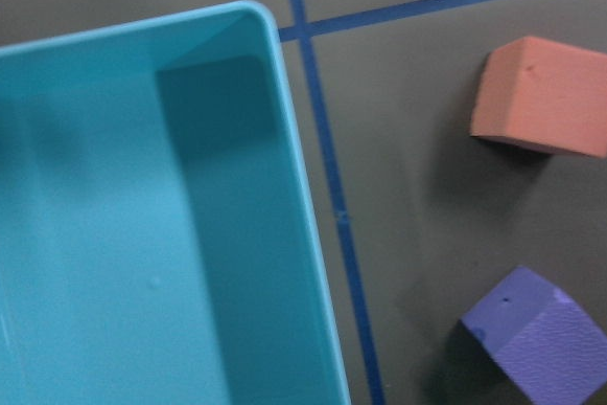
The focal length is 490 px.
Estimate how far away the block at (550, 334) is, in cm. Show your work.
Real size ≈ 6.2 cm
Edges: (507, 374), (580, 307)
Size in the image = √((580 - 507)² + (374 - 307)²) = 99 px
Depth = focal length · real size / size in the image = 490 · 6.2 / 99 = 30.7 cm
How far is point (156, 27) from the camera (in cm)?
25.7
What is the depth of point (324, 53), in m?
0.35
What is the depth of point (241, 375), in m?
0.36
